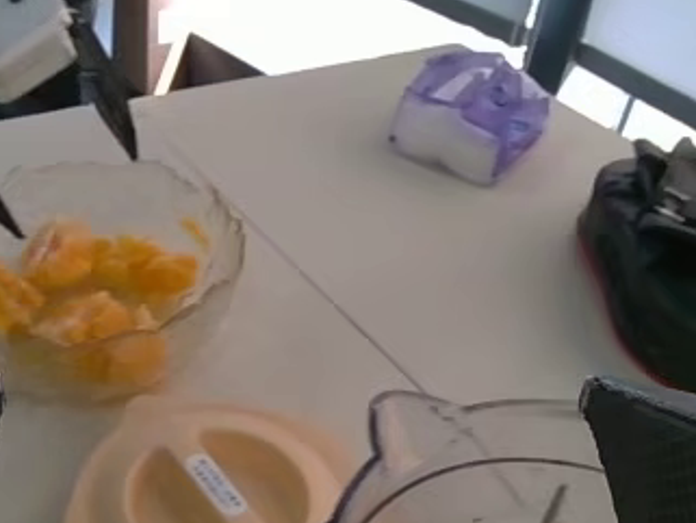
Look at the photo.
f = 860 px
The depth of pixel (165,424) is 39.7 centimeters.
The camera is separated from pixel (627,463) by 9.6 centimeters.
Measured from the camera, pixel (629,511) is 9.5 centimeters away.
Looking through the camera, pixel (649,519) is about 9.1 centimeters away.
In terms of distance to the camera, between pixel (94,94) and pixel (666,172) the larger belongs to pixel (666,172).
The distance between the camera and pixel (638,474) comes out to 9.3 centimeters.
Measured point to point, pixel (629,511) and pixel (649,519) are 0.4 centimeters apart.
